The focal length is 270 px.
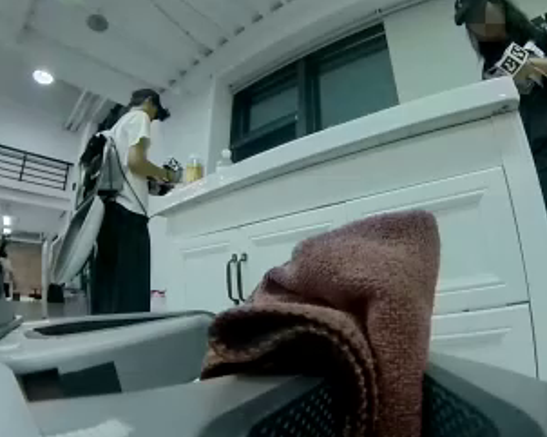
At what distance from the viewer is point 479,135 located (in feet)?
1.142

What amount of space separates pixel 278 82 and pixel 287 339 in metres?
2.994

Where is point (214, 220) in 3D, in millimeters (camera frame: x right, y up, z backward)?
(-158, -5, -779)

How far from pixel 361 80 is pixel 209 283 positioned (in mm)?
1992

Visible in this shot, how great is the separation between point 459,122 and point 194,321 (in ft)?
1.514

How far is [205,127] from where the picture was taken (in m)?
2.904

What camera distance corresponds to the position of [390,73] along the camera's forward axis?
182.8 centimetres

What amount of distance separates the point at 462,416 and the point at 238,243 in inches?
26.19

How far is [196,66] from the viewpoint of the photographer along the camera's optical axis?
10.666ft

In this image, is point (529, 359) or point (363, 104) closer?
point (529, 359)

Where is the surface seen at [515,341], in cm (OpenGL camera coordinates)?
(34.1, -19.7, -27.6)

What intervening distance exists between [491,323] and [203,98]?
3.329 metres

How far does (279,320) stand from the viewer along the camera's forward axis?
0.263ft

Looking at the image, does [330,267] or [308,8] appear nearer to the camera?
[330,267]

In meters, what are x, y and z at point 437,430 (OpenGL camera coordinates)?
(0.045, -0.069, -0.063)

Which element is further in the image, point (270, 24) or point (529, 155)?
point (270, 24)

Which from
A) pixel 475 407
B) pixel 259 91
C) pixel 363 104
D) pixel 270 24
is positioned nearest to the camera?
pixel 475 407

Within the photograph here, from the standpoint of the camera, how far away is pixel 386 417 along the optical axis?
0.235 feet

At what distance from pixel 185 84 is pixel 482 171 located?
374.1 cm

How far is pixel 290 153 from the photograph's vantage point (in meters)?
0.574

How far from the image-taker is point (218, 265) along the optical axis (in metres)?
0.750

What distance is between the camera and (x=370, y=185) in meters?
0.480

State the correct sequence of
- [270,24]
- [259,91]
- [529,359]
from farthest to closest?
[259,91], [270,24], [529,359]
